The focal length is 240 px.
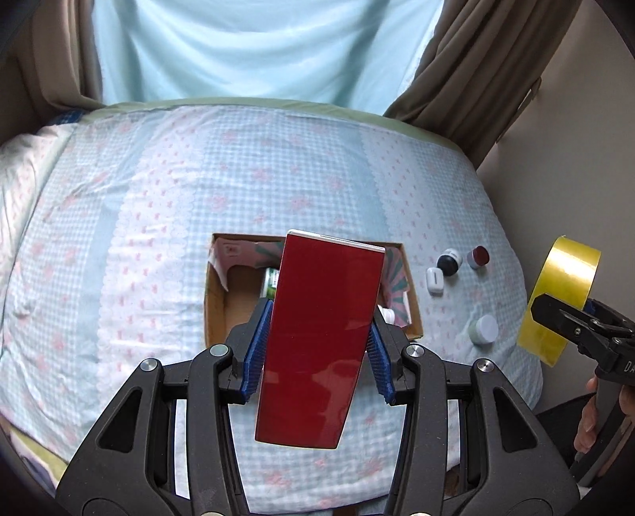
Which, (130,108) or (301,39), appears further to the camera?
(301,39)

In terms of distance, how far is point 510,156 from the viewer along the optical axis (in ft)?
2.45

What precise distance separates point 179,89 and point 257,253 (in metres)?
0.88

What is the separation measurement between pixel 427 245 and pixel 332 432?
53.6cm

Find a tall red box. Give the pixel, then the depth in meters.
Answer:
(322,337), 0.088 meters

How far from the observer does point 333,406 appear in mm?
87

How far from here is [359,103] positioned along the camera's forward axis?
0.94m

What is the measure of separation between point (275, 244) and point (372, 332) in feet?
0.96

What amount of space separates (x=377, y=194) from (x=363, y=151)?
0.498 ft

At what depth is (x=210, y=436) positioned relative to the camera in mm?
40

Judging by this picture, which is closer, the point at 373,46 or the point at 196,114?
the point at 196,114

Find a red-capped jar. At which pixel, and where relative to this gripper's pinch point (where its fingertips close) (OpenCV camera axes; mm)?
[478,257], offset (418, 1, 404)

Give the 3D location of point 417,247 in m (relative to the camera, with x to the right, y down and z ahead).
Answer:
(0.234, 0.009, 0.538)

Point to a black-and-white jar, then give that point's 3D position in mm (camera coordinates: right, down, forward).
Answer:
(449, 262), at (299, 43, 495)

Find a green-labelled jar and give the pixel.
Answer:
[271, 283]

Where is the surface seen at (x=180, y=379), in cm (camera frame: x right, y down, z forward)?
(-4.6, 4.6, 6.3)

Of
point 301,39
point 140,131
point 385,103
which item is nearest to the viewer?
point 140,131

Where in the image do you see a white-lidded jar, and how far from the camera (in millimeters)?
(483, 330), 436 millimeters

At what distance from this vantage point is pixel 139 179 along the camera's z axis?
44.4 centimetres

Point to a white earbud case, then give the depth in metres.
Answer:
(435,280), 0.494 metres

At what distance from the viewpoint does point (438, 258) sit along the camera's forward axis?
54.2 cm

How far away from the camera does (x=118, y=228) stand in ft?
1.26

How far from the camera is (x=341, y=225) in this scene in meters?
0.51
